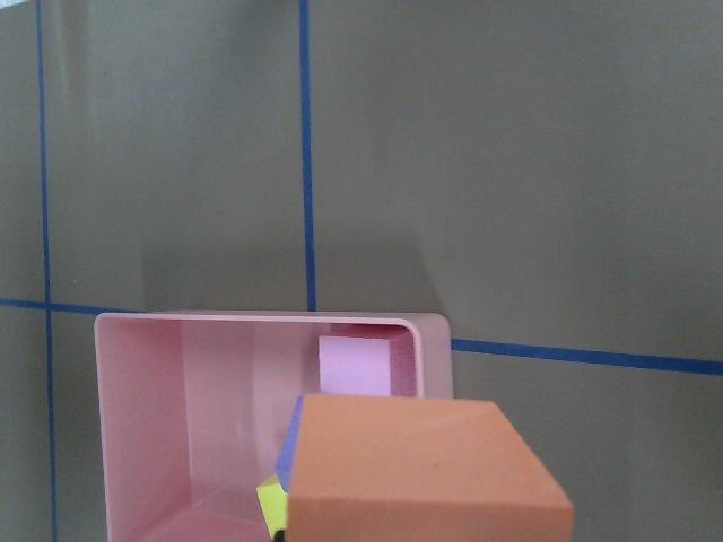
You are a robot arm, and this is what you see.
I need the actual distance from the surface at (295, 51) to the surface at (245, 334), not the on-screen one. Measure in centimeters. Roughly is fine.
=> 29
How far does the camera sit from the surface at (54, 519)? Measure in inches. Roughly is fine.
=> 28
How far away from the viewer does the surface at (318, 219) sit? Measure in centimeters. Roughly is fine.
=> 50
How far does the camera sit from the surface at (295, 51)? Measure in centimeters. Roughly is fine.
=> 50
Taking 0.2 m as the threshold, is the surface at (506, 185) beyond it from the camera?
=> Yep.
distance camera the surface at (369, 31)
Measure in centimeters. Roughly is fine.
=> 47
